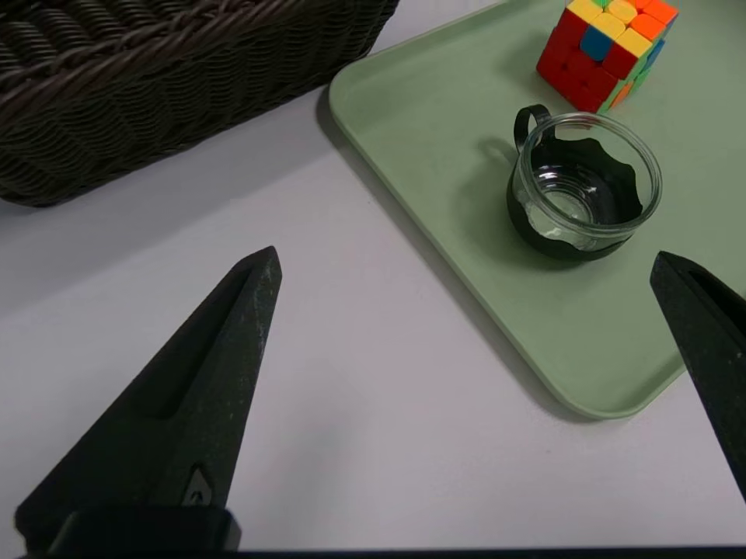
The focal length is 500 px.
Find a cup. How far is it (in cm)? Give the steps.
Position in the image: (582, 196)
Endpoints: (576, 261), (592, 113)
Span in pixels = sqrt((592 - 576)^2 + (261 - 113)^2) = 149 px
Actual span: about 8.3 cm
Distance = focal length * actual span / span in pixels = 500 * 8.3 / 149 = 27.9 cm
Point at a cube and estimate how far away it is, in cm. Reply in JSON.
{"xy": [606, 41], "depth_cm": 29.7}
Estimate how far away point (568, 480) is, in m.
0.243
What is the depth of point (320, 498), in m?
0.227
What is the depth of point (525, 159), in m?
0.257
